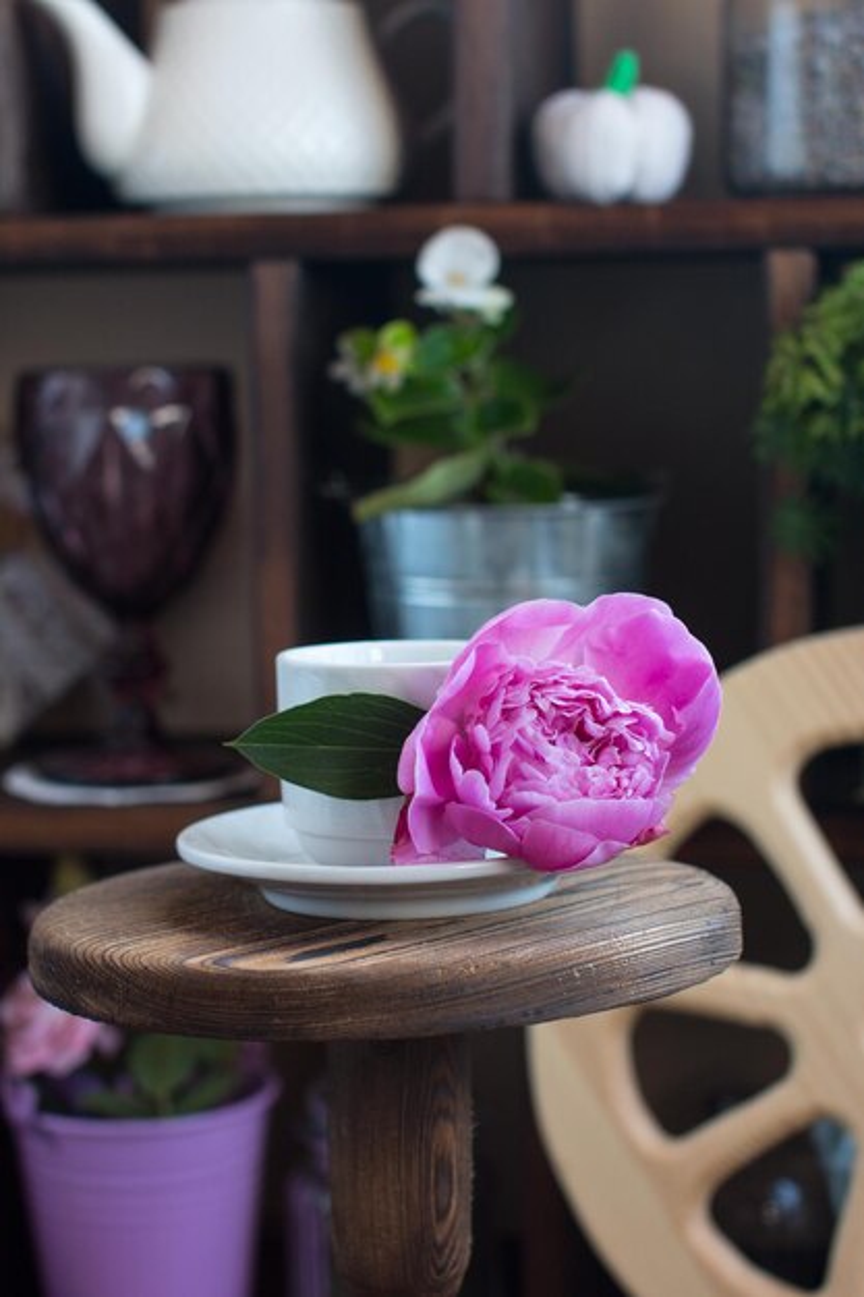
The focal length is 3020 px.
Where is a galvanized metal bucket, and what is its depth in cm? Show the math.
Pixel: (500, 560)
Opposite edges: (369, 583), (651, 533)
Apparent span = sqrt((651 - 369)^2 + (583 - 533)^2) = 286 px
True span ≈ 12.7 cm
Distance = focal length * true span / apparent span = 3020 * 12.7 / 286 = 134.1 cm
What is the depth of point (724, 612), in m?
1.550
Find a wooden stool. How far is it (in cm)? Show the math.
Pixel: (380, 1012)
Opposite edges: (38, 987), (722, 968)
Apparent span = sqrt((722 - 38)^2 + (987 - 968)^2) = 684 px
True span ≈ 20.5 cm
Distance = focal length * true span / apparent span = 3020 * 20.5 / 684 = 90.5 cm
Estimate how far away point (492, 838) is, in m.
0.886
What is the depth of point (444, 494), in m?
1.359
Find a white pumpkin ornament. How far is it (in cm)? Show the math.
Pixel: (614, 139)
Opposite edges: (535, 146), (690, 133)
Apparent span = sqrt((690 - 535)^2 + (146 - 133)^2) = 156 px
True span ≈ 7.1 cm
Distance = focal length * true span / apparent span = 3020 * 7.1 / 156 = 137.4 cm
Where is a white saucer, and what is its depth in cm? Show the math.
Pixel: (351, 885)
Opposite edges: (177, 844), (545, 894)
Apparent span = sqrt((545 - 177)^2 + (894 - 844)^2) = 371 px
True span ≈ 11.3 cm
Distance = focal length * true span / apparent span = 3020 * 11.3 / 371 = 92.0 cm
